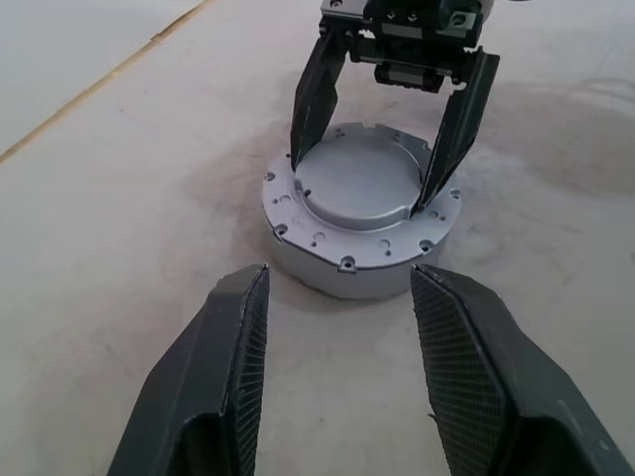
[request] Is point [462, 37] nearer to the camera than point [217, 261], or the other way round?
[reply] point [462, 37]
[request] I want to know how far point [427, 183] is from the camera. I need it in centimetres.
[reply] 20.3
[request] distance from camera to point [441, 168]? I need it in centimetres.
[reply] 19.9
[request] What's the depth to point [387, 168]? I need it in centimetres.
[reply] 22.1
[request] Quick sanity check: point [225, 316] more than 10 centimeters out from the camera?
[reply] no
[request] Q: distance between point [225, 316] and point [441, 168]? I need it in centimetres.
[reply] 15.0
